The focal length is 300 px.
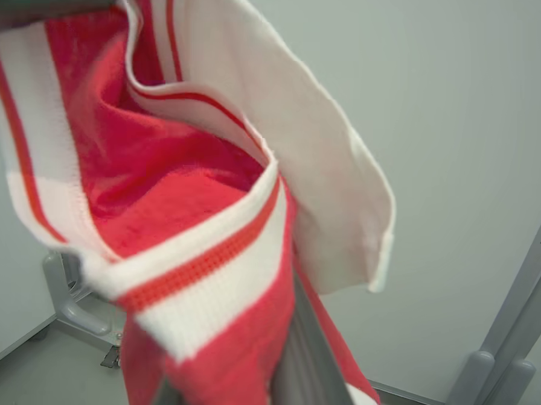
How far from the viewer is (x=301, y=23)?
49.4 cm

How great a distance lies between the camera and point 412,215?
53.6 cm

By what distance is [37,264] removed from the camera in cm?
64.4

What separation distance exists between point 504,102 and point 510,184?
4.90 inches

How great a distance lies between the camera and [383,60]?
48.1cm

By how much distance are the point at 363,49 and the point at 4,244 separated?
78.6 centimetres

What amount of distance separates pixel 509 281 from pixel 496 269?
0.031 meters

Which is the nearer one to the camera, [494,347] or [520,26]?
[520,26]

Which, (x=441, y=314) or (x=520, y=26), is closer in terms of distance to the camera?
(x=520, y=26)

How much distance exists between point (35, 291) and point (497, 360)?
1.016 m

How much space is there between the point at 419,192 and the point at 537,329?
0.329m

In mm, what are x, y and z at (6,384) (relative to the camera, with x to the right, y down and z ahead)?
(-627, 432, 594)

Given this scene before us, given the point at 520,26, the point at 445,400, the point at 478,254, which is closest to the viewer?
the point at 520,26

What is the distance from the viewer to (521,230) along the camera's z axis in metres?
0.495

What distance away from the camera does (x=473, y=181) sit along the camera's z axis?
496 millimetres

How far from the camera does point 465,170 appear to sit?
494 millimetres

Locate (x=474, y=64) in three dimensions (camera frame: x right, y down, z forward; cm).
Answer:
(29.2, -19.7, 45.1)

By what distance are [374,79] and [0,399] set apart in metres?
1.006

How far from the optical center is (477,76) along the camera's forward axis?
0.454 metres

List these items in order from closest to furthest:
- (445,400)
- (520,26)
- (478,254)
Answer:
(520,26) → (478,254) → (445,400)

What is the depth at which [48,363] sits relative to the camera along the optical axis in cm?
66.4

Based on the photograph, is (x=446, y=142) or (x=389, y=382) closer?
(x=446, y=142)

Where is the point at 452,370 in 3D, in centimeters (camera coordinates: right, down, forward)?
(37.0, 34.1, 59.3)
